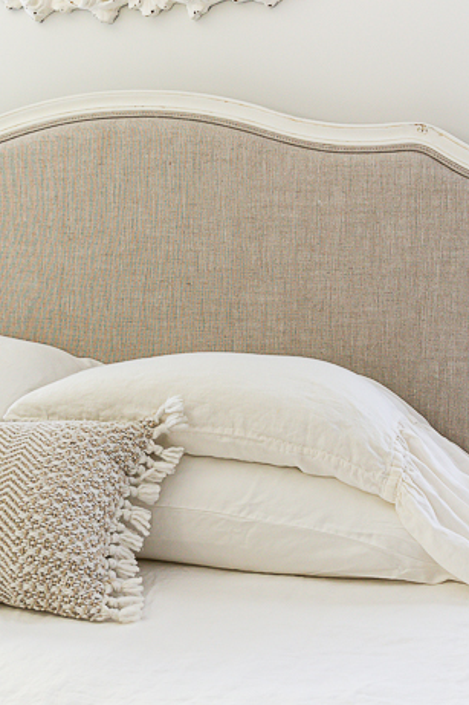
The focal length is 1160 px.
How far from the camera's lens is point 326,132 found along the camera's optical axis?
2192mm

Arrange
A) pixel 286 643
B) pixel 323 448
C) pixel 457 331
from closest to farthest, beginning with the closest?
pixel 286 643
pixel 323 448
pixel 457 331

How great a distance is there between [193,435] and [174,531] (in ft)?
0.48

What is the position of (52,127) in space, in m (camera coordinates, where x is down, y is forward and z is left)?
(-0.45, 2.30, 0.36)

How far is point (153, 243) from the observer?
222 cm

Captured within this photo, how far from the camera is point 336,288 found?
2.16 metres

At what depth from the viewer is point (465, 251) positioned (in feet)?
6.98

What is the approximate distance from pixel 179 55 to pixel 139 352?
63 cm

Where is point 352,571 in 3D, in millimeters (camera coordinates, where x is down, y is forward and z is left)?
(316, 1687, -169)

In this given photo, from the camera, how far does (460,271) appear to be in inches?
83.9

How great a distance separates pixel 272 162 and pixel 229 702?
1.23 metres

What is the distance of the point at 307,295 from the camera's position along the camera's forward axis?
2.17m

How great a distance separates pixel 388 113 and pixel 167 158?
45cm

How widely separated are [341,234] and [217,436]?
0.59 meters

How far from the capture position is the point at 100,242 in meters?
2.25

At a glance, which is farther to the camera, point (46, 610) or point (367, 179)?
point (367, 179)

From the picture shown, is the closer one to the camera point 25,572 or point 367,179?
point 25,572

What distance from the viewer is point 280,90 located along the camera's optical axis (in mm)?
2352

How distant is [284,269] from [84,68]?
25.5 inches

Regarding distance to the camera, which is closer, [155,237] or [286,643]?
[286,643]

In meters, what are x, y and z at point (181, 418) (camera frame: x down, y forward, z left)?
(0.10, 1.72, 0.08)

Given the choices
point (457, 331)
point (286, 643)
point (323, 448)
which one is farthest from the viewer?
point (457, 331)

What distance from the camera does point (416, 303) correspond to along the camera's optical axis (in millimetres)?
2138
